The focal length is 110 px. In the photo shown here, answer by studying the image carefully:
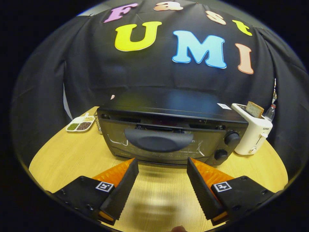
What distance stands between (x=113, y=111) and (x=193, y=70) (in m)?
0.618

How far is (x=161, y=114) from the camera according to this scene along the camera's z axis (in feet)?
0.540

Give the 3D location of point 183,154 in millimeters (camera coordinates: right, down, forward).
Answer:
(61, 93, 202)

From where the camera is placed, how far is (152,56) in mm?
581

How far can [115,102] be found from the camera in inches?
8.28

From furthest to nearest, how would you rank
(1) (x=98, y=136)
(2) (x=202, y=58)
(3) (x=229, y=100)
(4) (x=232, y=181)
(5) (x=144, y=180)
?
(3) (x=229, y=100)
(2) (x=202, y=58)
(1) (x=98, y=136)
(5) (x=144, y=180)
(4) (x=232, y=181)

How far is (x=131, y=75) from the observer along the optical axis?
0.649 m

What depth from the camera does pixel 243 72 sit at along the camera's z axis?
1.705 feet

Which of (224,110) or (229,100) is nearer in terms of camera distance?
(224,110)

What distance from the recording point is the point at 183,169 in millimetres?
230

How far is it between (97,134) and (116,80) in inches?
18.75

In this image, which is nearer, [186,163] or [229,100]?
[186,163]

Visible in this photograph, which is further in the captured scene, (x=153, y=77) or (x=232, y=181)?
(x=153, y=77)

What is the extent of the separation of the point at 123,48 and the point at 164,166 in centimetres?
79.4

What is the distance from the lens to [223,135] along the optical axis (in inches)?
6.38

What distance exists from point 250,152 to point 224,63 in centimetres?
66.3

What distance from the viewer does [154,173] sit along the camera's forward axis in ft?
0.732

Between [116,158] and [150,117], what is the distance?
197 mm

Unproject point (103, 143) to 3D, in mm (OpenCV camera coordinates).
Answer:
(-176, 105, 324)

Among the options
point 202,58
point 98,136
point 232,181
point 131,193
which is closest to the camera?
point 232,181

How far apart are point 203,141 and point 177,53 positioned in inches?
25.31

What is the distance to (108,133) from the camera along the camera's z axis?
200 mm

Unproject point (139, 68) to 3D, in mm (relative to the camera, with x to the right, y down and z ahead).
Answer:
(-106, -354, 625)
